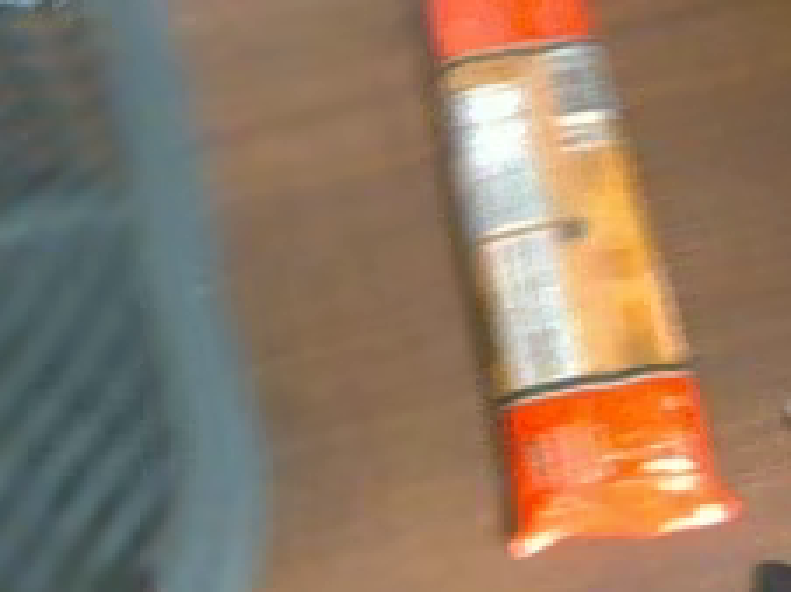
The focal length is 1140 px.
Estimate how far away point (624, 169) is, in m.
0.581
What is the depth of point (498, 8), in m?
0.612
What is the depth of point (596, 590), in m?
0.522
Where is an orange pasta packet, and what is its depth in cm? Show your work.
Position in the image: (610, 467)
Edges: (471, 269), (654, 239)
Apparent size = √((654 - 471)² + (269 - 239)²) = 185 px
Physical size ≈ 9.2 cm
Depth = focal length · physical size / apparent size = 1140 · 9.2 / 185 = 56.7 cm
